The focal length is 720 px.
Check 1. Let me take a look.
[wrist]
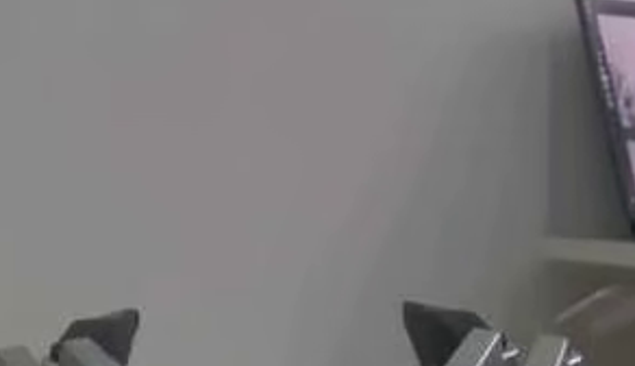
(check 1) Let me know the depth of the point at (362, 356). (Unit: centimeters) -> Roughly 68.2 centimetres
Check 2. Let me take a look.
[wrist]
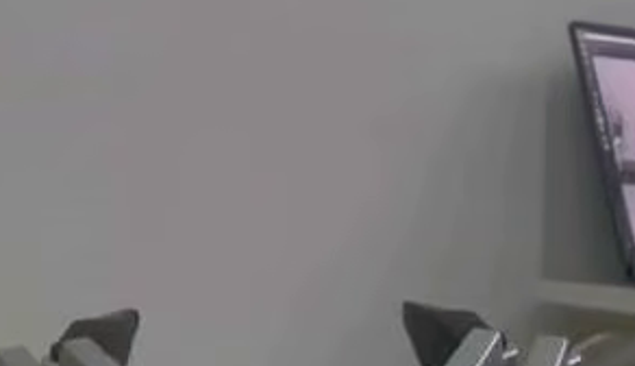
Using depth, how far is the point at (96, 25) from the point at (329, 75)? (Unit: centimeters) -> Roughly 22.5 centimetres
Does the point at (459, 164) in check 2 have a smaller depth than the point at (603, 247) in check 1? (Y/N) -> N
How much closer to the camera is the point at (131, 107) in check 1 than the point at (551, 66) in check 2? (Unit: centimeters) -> 15.3 centimetres
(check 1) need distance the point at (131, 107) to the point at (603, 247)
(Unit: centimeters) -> Roughly 42.3 centimetres
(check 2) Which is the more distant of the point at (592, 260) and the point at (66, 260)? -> The point at (592, 260)
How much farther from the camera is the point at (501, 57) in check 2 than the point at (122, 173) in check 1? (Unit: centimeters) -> 13.9 centimetres
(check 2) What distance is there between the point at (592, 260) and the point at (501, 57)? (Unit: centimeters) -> Roughly 23.0 centimetres
